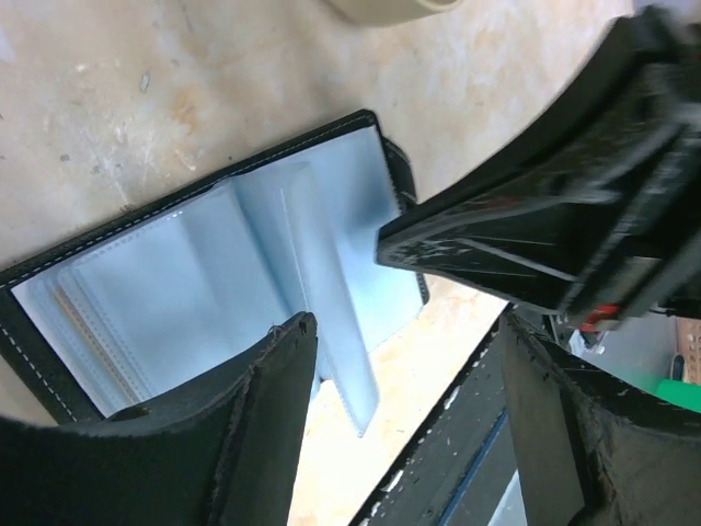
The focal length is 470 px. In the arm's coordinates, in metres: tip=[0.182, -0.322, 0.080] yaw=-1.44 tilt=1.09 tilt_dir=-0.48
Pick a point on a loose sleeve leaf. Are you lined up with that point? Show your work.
Loose sleeve leaf: at (345, 351)
Going straight down, the gripper lands at: (333, 312)
Error right in the image ≈ 0.005 m
Error up in the image ≈ -0.015 m
Image right, in the arm's axes = (cos(yaw), sin(yaw)) = (cos(-1.44), sin(-1.44)) = (0.130, -0.991)
Image up, in the arm's axes = (-sin(yaw), cos(yaw)) = (0.991, 0.130)
Move = error right × image right + error up × image up = 0.005 × (0.130, -0.991) + (-0.015) × (0.991, 0.130) = (-0.014, -0.007) m
Goal = tip + move = (0.182, -0.322) + (-0.014, -0.007) = (0.168, -0.329) m
Length of the move = √((-0.014)² + (-0.007)²) = 0.016 m
Lined up (within 0.02 m)? 0.016 < 0.02, so yes
